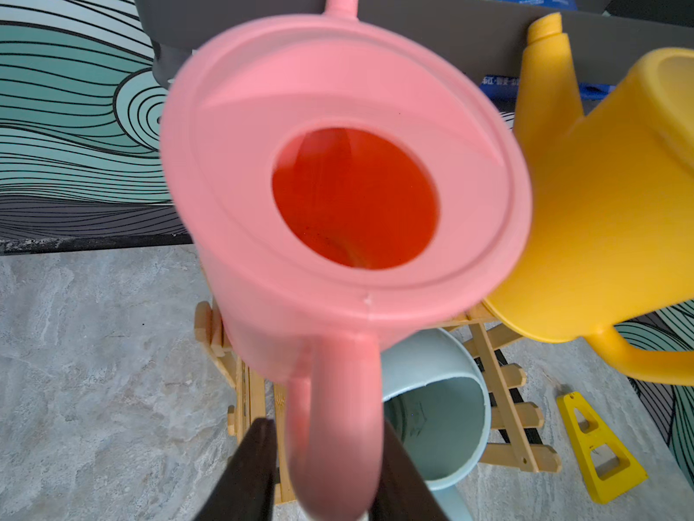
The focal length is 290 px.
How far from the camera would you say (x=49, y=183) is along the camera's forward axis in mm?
369

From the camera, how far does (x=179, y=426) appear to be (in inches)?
13.90

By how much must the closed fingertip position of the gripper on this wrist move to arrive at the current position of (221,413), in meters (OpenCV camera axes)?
(-0.159, 0.139, 0.276)

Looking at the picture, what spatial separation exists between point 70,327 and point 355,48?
19.96 inches

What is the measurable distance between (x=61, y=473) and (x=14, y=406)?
0.102 m

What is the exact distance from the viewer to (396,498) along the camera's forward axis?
2.46 inches

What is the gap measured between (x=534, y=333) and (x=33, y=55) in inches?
19.39

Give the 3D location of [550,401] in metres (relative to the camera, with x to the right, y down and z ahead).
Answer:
(0.320, 0.210, 0.494)

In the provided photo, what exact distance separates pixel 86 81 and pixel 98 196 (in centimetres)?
17.1

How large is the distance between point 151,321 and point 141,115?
26.0 cm

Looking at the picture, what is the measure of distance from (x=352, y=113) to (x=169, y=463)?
43.0 centimetres

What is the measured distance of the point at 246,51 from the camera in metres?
0.070

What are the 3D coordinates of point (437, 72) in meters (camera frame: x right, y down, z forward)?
(0.024, -0.049, 0.084)

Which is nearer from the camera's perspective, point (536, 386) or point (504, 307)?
point (504, 307)

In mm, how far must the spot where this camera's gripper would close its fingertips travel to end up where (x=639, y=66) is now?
172

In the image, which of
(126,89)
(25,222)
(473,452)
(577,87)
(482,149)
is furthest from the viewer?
(25,222)

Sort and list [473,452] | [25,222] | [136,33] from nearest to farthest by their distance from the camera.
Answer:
[473,452]
[136,33]
[25,222]

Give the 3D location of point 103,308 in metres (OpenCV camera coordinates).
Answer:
(-0.357, 0.066, 0.393)

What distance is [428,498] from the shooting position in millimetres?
63

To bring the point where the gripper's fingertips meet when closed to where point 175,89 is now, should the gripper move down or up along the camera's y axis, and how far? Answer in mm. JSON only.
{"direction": "up", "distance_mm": 87}

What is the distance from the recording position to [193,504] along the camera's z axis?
0.323 metres

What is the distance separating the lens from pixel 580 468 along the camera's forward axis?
452 mm

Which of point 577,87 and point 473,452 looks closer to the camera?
point 577,87

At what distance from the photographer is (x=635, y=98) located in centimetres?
12.1

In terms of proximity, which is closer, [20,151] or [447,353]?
[447,353]

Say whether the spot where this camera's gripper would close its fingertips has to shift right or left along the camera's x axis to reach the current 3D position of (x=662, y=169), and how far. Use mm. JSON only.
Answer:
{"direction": "right", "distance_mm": 122}

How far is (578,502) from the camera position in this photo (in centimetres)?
43.2
